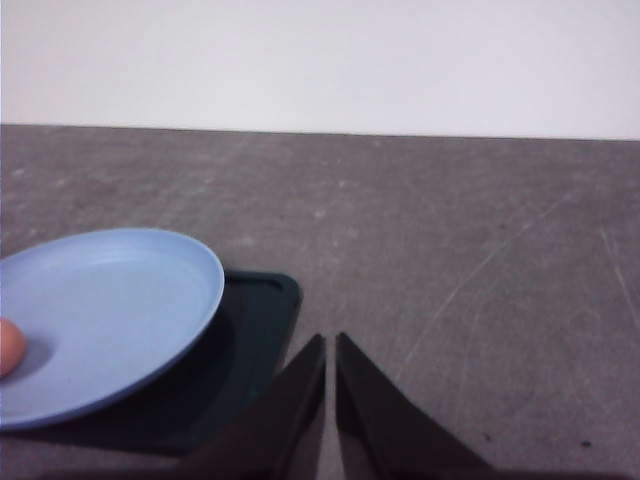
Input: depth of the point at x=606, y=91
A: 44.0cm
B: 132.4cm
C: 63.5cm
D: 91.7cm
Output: C
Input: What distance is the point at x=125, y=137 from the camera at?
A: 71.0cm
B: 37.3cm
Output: A
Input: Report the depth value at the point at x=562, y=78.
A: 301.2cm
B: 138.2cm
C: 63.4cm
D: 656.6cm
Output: C
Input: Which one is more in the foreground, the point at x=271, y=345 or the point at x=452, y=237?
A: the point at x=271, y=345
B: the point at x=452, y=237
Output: A
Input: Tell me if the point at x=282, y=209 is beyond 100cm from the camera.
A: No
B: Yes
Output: A
